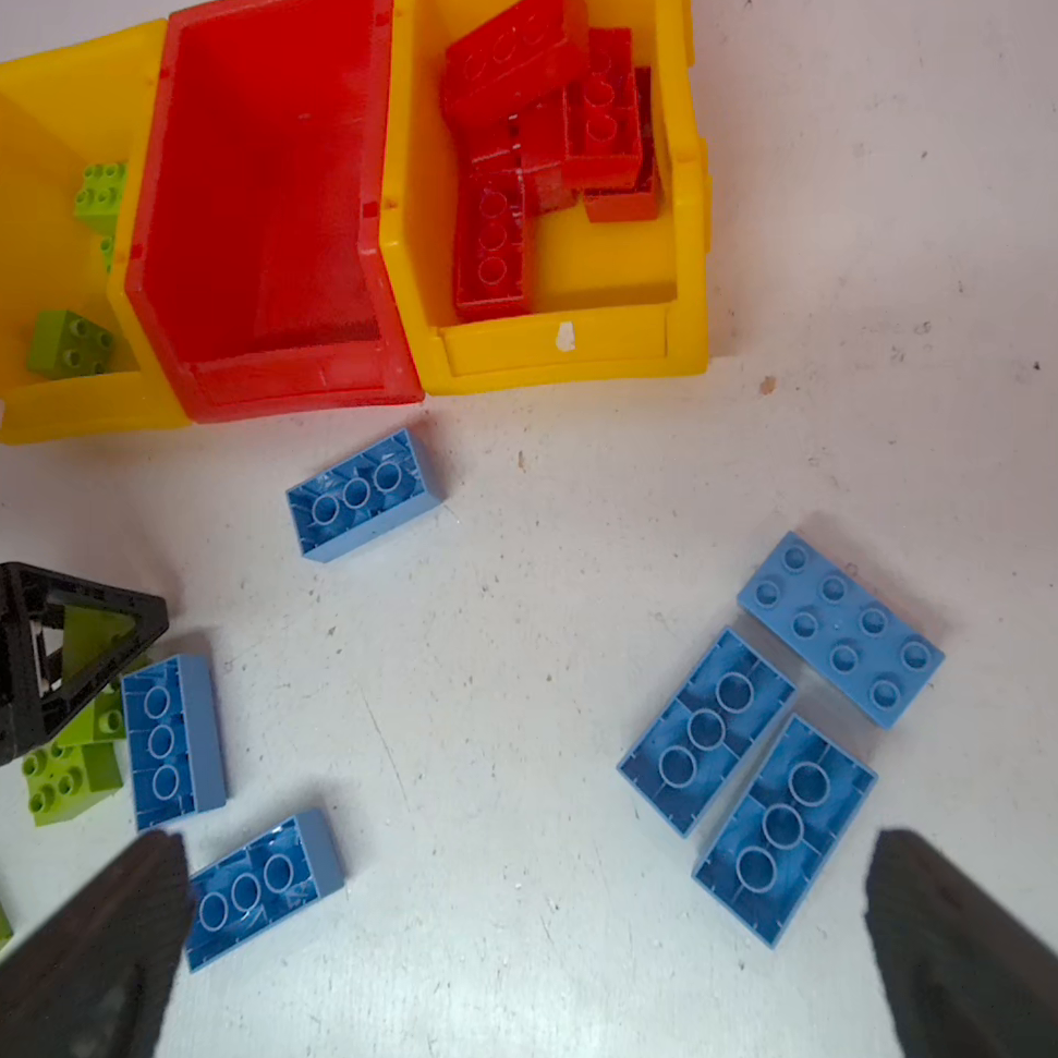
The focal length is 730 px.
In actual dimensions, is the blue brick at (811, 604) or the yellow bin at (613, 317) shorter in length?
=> the blue brick
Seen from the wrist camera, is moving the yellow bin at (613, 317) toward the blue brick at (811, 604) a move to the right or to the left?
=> right
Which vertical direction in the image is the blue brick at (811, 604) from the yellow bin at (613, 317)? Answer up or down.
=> down
